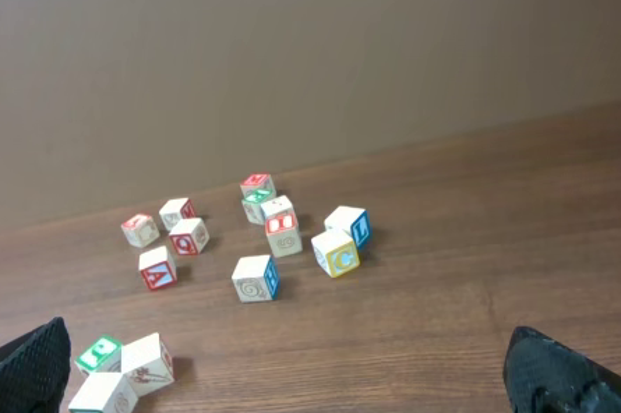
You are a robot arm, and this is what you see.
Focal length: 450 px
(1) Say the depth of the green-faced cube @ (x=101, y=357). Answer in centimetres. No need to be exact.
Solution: ~35 cm
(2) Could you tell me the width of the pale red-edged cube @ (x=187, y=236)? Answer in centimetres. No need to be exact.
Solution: ~4 cm
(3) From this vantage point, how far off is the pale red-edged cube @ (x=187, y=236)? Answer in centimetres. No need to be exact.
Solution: ~50 cm
